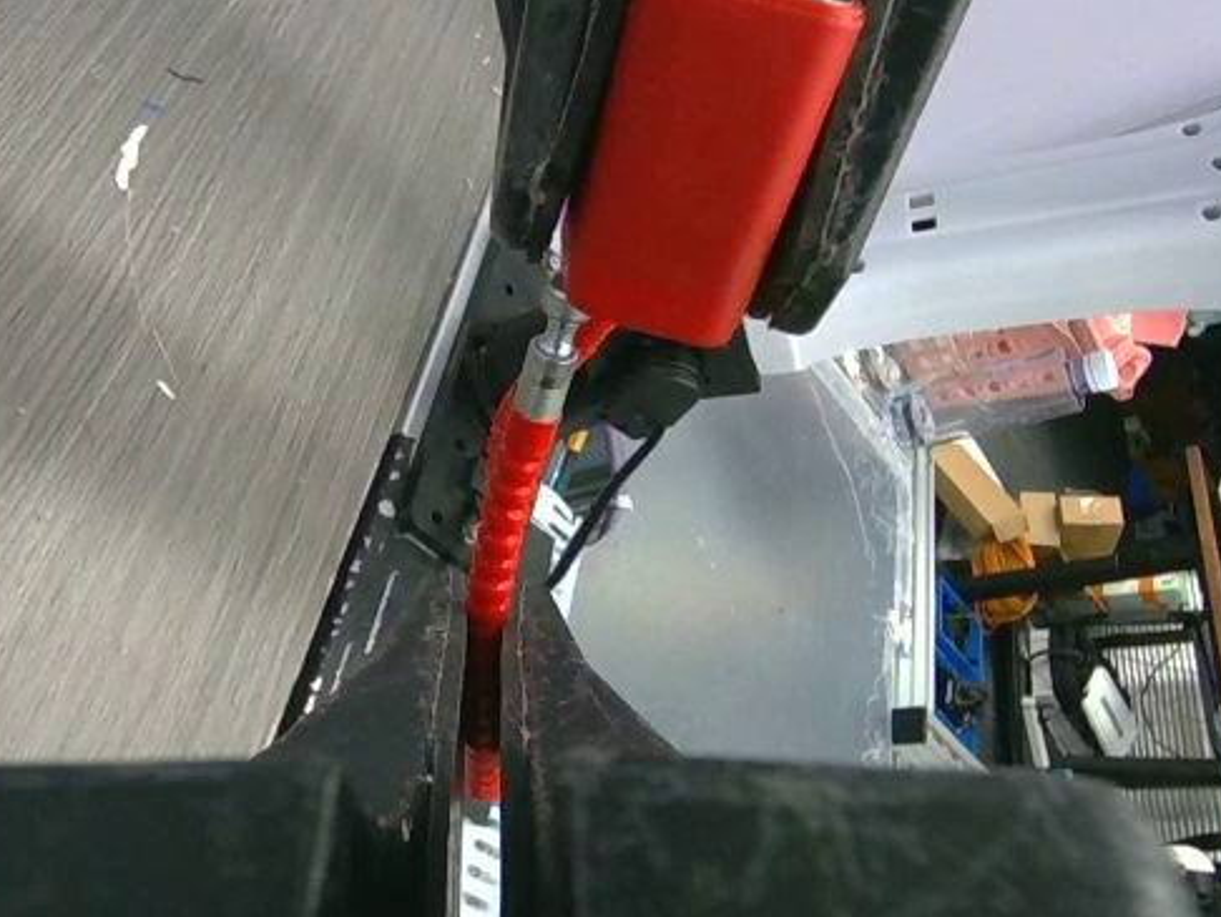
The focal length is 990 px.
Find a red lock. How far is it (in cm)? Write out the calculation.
Location: (737, 46)
Edge pixels: (606, 108), (805, 163)
Span in pixels = sqrt((805 - 606)^2 + (163 - 108)^2) = 206 px
Physical span ≈ 1.7 cm
Depth = focal length * physical span / span in pixels = 990 * 1.7 / 206 = 8.2 cm
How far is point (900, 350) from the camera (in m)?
0.891
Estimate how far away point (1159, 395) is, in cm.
417.5
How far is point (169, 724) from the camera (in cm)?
33.2
